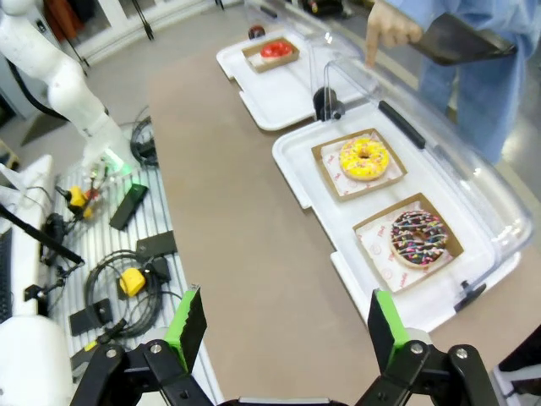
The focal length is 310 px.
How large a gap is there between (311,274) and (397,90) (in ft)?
1.045

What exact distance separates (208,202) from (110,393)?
0.530 meters

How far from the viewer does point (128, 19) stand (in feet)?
10.083

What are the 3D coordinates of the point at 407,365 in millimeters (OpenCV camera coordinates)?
(45, 52, 86)

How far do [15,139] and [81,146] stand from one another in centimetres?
173.6

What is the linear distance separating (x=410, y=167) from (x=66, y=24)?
4.046m

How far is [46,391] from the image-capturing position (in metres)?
0.245

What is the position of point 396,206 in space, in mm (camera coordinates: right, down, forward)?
(208, -6, 478)

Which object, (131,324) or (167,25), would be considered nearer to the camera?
(131,324)

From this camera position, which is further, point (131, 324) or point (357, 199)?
point (131, 324)

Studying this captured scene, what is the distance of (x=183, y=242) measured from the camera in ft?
1.838

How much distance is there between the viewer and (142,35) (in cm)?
332.5

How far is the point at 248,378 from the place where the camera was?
41.3 cm

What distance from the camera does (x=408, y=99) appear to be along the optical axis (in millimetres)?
395

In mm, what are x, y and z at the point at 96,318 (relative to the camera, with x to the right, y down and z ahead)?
(-431, 266, 635)

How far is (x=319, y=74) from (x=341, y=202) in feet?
0.858

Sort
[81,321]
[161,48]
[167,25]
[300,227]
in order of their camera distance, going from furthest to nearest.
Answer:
1. [167,25]
2. [161,48]
3. [81,321]
4. [300,227]

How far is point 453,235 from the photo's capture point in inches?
16.49

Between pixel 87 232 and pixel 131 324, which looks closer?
pixel 131 324

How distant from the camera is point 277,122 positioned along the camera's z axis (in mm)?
672

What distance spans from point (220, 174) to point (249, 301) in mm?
280

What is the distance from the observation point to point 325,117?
60.9 cm

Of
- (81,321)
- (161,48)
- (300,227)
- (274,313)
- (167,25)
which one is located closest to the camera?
(274,313)
